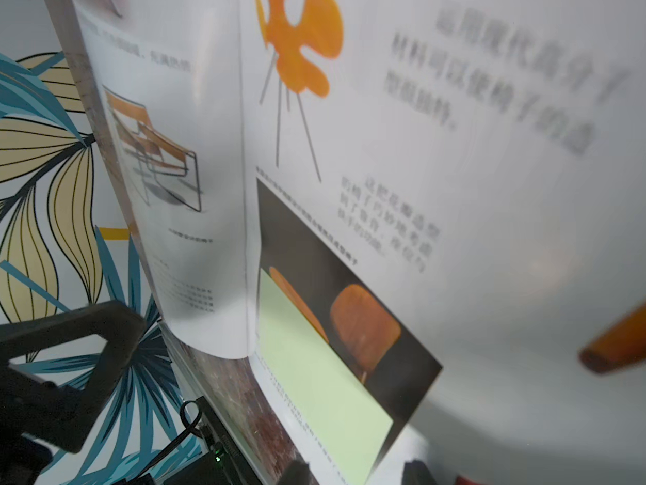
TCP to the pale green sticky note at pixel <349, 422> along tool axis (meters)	0.03
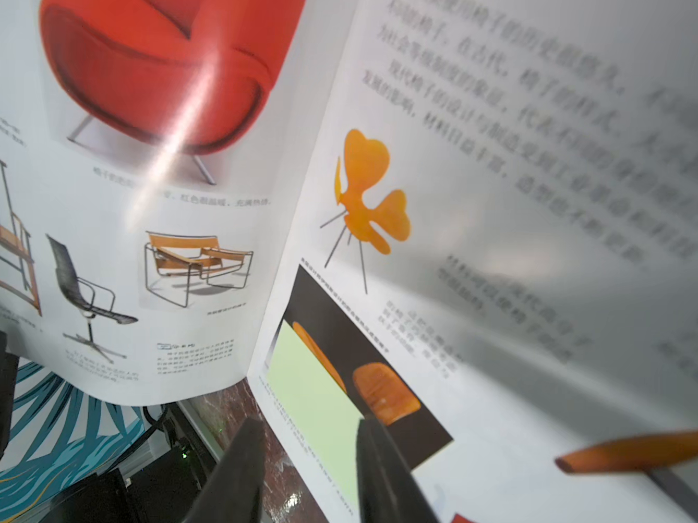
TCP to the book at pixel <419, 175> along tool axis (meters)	0.03
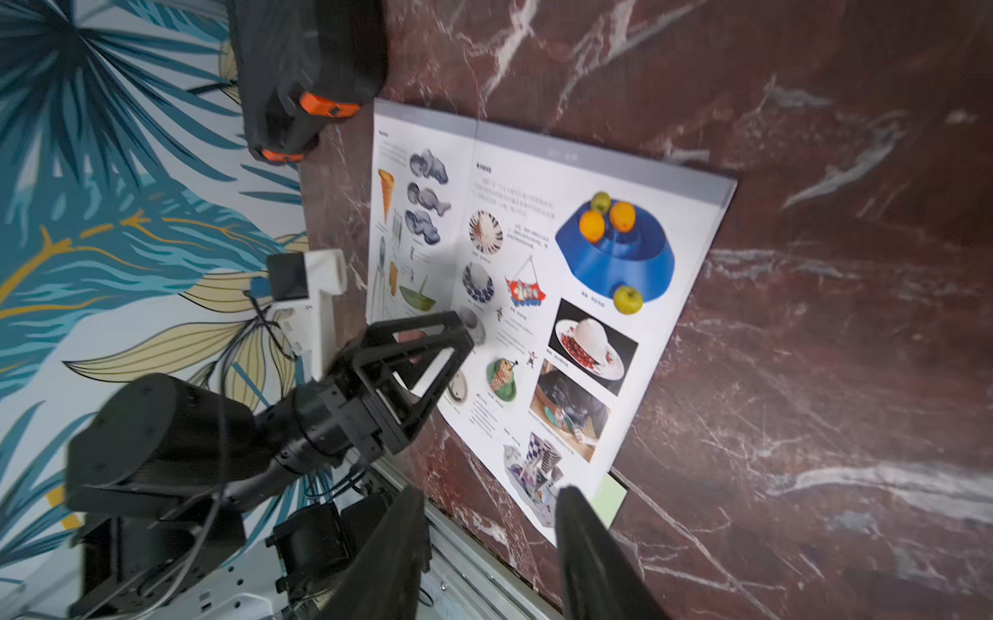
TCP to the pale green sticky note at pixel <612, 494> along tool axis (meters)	0.09
